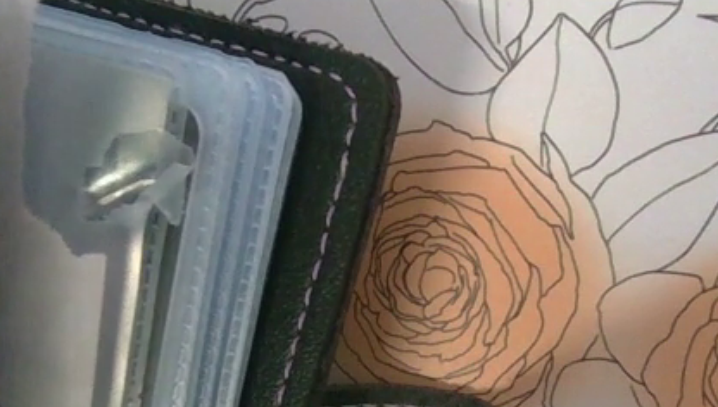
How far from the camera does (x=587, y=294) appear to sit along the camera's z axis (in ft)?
0.28

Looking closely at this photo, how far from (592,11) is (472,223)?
2.9 centimetres

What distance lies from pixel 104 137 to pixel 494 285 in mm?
47

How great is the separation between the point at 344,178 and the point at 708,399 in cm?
5.1

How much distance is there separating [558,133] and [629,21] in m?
0.01

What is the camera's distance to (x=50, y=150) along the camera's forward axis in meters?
0.08

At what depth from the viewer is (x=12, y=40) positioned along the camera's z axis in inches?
3.16

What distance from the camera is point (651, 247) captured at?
8.3cm

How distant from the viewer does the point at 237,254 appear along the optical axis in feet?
0.24

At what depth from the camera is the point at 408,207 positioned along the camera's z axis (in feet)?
0.31

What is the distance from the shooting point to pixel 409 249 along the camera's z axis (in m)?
0.09

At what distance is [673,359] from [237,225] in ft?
0.17

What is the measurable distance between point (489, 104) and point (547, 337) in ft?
0.10

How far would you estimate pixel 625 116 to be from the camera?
8.3cm

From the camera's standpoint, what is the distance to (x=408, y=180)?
0.09 m

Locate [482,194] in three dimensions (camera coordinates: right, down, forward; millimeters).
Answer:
(15, -1, 90)

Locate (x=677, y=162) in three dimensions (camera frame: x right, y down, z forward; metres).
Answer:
(0.036, -0.005, 0.081)

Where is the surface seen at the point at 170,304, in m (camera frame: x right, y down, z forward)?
(-0.018, 0.010, 0.074)
